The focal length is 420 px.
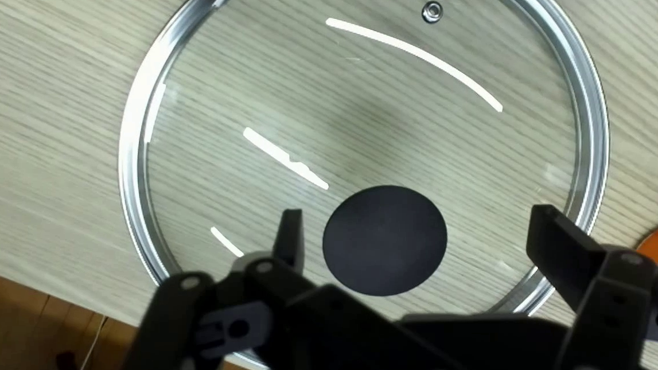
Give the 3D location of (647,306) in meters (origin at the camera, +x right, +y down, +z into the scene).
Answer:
(0.066, 0.025, 0.086)

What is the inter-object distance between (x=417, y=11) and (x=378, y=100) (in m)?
0.050

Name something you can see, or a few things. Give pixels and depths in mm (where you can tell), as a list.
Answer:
- small metal vent (432, 12): 217 mm
- glass pan lid (369, 101)

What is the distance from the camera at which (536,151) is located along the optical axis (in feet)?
0.815

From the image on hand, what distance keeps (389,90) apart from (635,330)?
174mm

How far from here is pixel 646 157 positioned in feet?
0.830

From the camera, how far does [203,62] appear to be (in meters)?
0.222

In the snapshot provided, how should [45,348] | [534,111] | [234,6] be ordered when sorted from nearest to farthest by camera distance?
[234,6] < [534,111] < [45,348]

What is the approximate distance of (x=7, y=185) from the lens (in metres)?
0.244

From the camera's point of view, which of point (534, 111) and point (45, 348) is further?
point (45, 348)

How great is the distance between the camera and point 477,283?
11.11 inches

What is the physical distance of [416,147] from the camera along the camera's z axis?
0.244 m

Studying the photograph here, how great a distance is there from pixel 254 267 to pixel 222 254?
16.1cm

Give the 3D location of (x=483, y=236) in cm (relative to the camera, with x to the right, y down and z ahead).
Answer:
(10.0, 3.3, 26.9)

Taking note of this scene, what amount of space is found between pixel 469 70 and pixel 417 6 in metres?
0.046

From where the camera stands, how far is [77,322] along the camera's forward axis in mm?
1141

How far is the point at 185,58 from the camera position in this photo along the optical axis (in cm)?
22.1

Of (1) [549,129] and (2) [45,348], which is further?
(2) [45,348]
